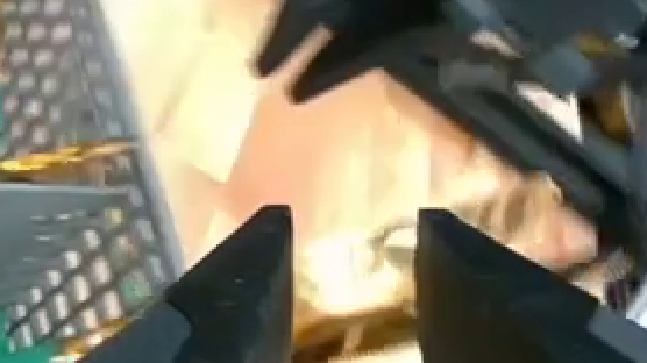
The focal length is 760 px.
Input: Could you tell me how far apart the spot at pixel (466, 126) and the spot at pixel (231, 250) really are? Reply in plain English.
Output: The straight-line distance between the spot at pixel (466, 126) and the spot at pixel (231, 250) is 524 millimetres.
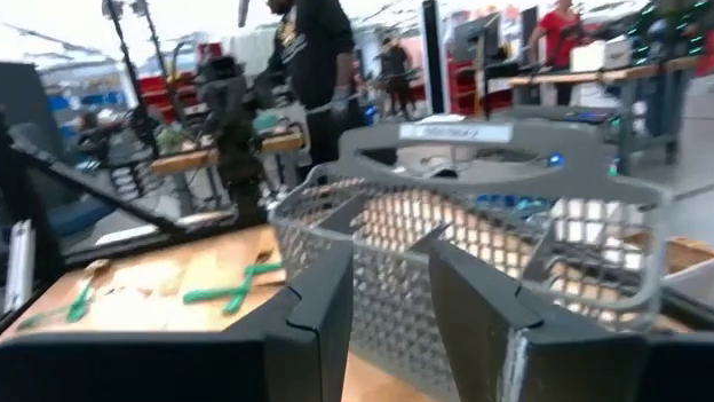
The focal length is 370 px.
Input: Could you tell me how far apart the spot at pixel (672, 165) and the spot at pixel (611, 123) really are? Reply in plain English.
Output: The straight-line distance between the spot at pixel (672, 165) and the spot at pixel (611, 123) is 710 millimetres.
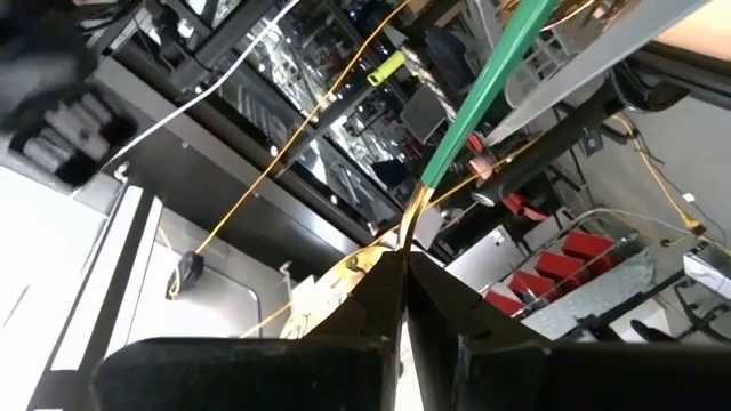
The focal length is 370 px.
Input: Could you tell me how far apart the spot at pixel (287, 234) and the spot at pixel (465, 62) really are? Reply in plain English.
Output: The straight-line distance between the spot at pixel (287, 234) and the spot at pixel (465, 62) is 2391 millimetres.
